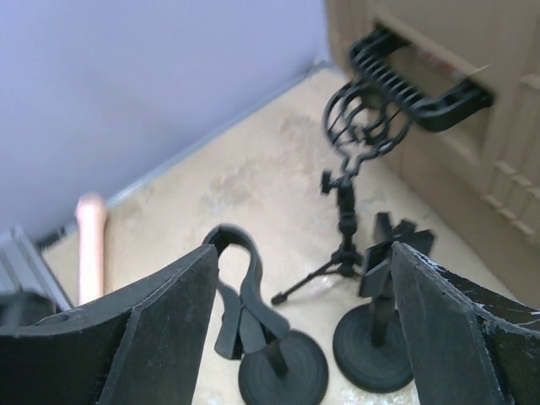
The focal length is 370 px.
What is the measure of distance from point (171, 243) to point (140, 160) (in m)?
0.24

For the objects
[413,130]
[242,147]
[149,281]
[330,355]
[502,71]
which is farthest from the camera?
[242,147]

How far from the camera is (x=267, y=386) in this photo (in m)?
0.43

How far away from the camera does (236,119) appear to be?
0.85 metres

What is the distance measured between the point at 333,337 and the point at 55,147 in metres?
0.55

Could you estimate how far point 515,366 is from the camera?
60mm

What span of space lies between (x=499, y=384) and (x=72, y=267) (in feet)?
2.16

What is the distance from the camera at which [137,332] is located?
0.09m

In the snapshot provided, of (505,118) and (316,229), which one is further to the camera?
(316,229)

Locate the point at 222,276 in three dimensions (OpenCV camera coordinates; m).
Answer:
(-0.069, 0.110, 0.551)

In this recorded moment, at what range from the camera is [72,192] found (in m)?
0.70

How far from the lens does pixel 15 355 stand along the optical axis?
56mm

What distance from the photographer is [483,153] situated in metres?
0.30

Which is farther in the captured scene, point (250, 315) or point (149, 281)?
point (250, 315)

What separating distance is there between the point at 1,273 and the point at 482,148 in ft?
2.33

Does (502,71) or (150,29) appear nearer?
(502,71)

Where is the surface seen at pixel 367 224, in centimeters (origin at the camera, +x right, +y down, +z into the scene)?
(15.4, 3.5, 56.5)

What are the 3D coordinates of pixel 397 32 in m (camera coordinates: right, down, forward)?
(0.122, -0.162, 0.338)

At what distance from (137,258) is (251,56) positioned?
1.605ft

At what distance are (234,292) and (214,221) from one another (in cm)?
36.0

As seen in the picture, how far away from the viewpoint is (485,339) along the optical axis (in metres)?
0.07

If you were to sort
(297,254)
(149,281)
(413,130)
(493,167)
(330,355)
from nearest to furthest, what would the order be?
(149,281) → (493,167) → (413,130) → (330,355) → (297,254)

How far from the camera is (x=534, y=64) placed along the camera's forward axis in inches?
8.50
